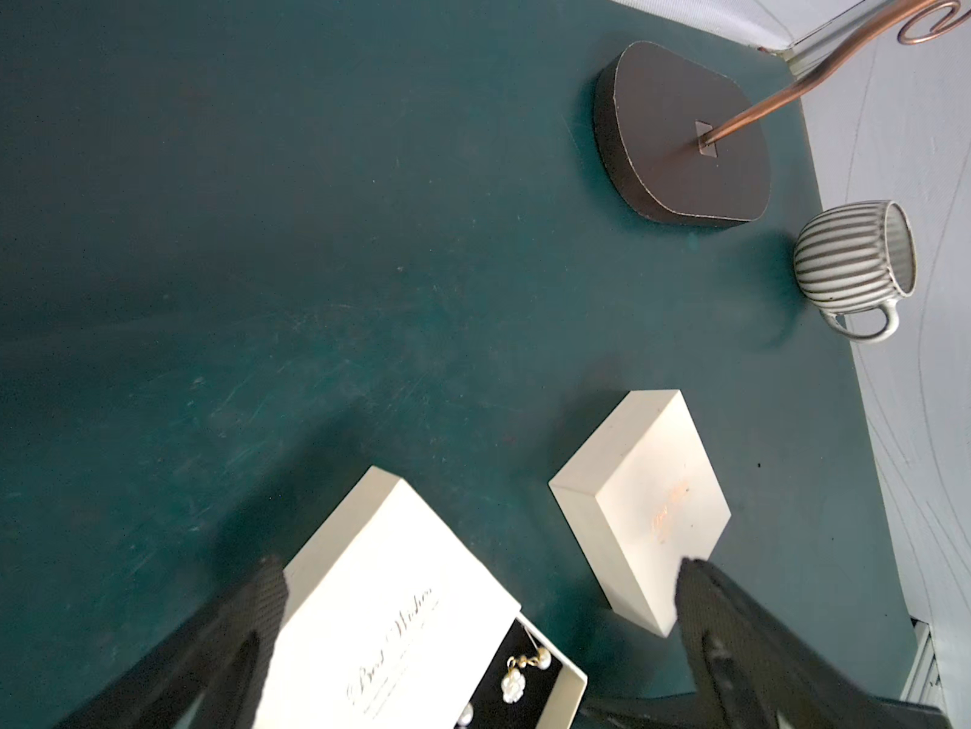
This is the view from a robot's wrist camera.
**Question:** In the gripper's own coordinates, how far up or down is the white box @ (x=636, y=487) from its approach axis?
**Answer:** down: 0.066 metres

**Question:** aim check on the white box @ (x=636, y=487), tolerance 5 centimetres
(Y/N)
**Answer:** N

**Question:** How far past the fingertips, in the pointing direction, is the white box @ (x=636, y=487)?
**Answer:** 0.099 metres

